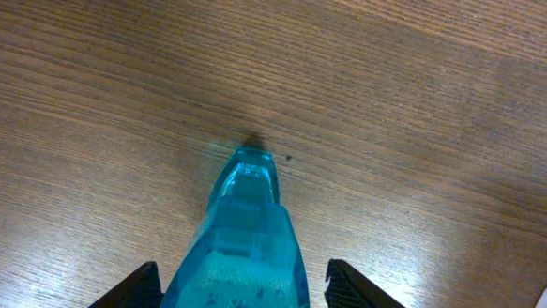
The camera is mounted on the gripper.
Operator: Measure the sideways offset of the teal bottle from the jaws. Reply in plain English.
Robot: I need to move sideways to line up with the teal bottle, and the move is 0.1 centimetres to the left.
